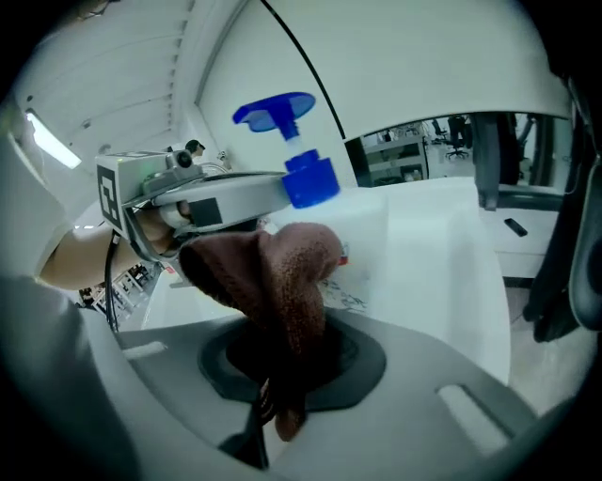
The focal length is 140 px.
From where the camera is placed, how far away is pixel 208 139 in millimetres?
1582

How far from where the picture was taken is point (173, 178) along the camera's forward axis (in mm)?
99

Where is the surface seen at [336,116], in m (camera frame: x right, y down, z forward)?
(0.210, -0.717, 0.683)

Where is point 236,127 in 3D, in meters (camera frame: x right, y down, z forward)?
(-0.685, -1.160, 1.212)

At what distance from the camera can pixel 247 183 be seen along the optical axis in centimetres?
8.3

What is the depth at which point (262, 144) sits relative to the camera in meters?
1.16

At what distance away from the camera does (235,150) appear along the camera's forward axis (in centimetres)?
145.4

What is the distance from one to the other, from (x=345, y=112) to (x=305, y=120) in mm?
296

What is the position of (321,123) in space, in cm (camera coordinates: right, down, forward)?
(12.9, -72.4, 76.5)

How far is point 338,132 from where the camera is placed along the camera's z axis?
0.75m

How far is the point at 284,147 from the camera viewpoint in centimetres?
105.4

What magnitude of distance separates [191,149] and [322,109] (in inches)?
57.45

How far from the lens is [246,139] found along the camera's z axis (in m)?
1.24

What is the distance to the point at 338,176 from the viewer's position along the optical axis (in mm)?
938
